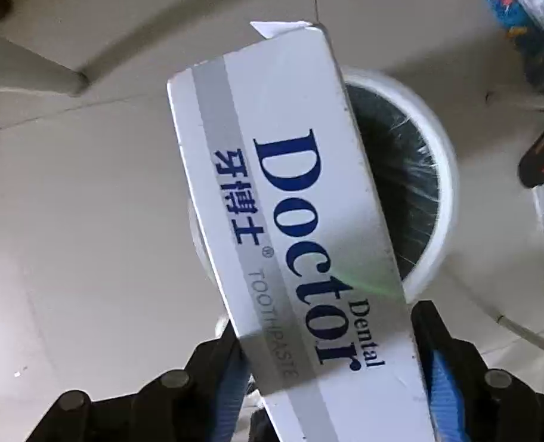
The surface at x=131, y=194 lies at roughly 557 mm from the camera.
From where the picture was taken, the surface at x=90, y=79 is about 512 mm away.
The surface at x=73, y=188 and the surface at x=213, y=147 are 566 mm apart.
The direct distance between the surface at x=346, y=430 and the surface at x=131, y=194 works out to 540 mm.
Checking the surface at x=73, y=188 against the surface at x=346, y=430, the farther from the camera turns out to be the surface at x=73, y=188.
